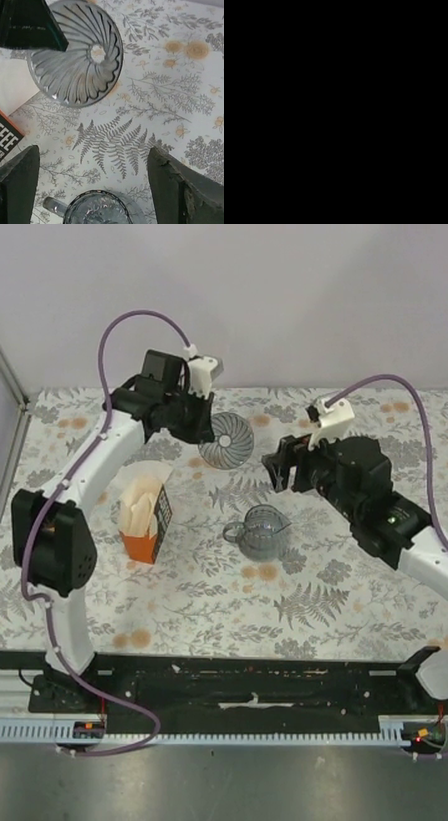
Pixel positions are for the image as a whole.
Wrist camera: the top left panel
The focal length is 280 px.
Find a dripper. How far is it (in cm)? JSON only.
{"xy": [78, 53], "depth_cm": 30.3}
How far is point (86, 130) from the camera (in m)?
0.466
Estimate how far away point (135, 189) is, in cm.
40.8
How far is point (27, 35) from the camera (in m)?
0.269
